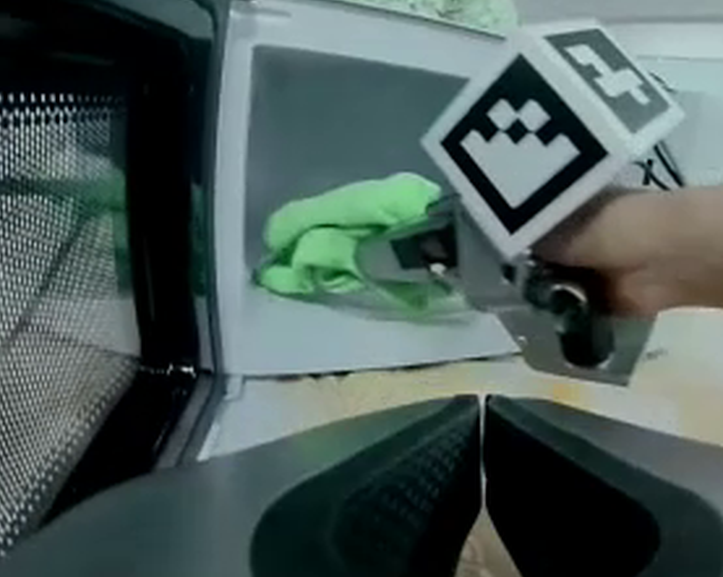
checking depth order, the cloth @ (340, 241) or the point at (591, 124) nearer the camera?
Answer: It's the point at (591, 124).
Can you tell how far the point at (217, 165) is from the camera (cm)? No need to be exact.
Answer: The point at (217, 165) sits about 21cm away.
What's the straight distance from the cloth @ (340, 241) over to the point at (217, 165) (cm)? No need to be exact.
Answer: My estimate is 9cm.
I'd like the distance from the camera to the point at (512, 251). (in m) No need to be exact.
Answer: 0.14m.
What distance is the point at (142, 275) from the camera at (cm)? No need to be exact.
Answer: It's 18cm away.
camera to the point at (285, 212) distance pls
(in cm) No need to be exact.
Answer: The camera is 27cm from the point at (285, 212).
